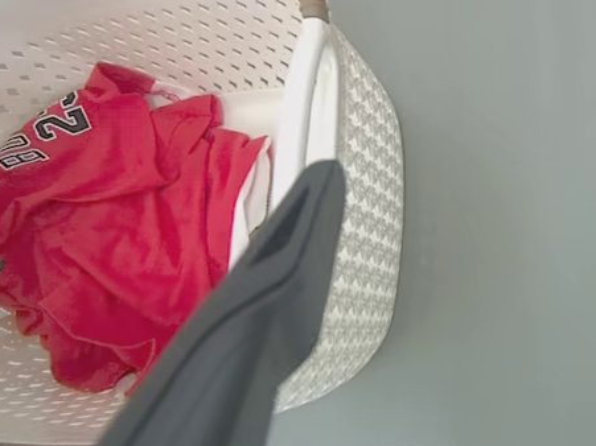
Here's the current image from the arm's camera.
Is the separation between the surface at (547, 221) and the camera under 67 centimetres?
yes
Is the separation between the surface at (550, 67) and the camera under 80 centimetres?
yes
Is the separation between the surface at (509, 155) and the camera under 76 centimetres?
yes
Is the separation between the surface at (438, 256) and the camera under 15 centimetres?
no
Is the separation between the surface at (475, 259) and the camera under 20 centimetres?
no
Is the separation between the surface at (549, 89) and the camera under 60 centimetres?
yes
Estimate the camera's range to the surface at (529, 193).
roughly 35.0 centimetres
